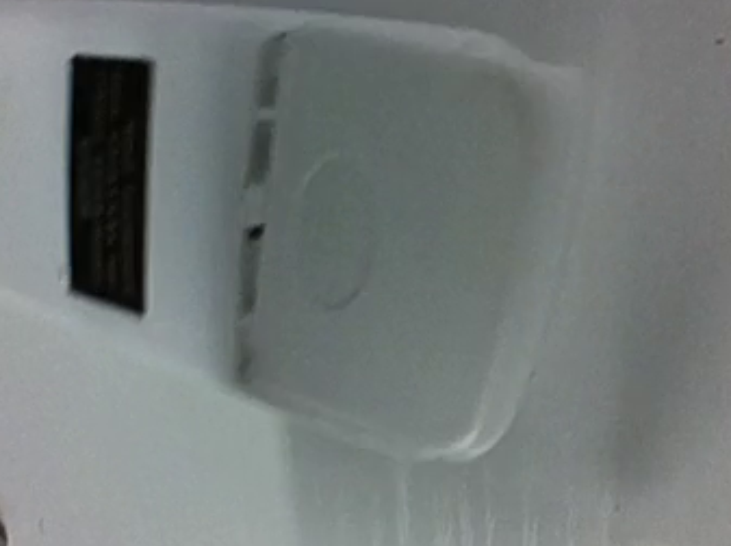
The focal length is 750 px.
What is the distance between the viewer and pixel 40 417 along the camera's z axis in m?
0.155

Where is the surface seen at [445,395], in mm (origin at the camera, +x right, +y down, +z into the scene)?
(10, 15, 91)

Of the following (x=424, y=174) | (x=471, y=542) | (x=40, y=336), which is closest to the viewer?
(x=424, y=174)

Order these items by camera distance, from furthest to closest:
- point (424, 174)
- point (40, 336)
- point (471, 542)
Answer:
point (40, 336), point (471, 542), point (424, 174)

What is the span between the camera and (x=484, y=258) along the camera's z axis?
0.280 feet

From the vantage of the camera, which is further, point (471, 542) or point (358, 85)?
point (471, 542)

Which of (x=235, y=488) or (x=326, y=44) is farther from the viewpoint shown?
(x=235, y=488)

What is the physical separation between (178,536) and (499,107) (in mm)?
110

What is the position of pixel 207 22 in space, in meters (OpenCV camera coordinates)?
(-0.022, -0.033, 0.095)

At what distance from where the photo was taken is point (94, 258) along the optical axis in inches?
4.35

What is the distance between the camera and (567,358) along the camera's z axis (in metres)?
0.102

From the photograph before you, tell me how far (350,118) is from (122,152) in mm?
37

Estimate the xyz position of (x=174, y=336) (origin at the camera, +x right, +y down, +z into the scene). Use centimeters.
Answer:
(-2.8, 0.9, 10.7)

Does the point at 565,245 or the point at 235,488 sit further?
the point at 235,488

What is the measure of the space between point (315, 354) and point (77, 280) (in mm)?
44

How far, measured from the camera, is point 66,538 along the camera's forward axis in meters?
0.163

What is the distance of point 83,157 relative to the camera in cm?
10.7

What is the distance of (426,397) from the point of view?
9.3cm

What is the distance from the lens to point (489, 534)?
11.4 centimetres

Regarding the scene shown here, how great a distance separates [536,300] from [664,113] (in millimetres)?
31

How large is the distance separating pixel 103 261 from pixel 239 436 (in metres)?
0.041

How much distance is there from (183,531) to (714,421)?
0.104m

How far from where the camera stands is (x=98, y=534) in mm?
157
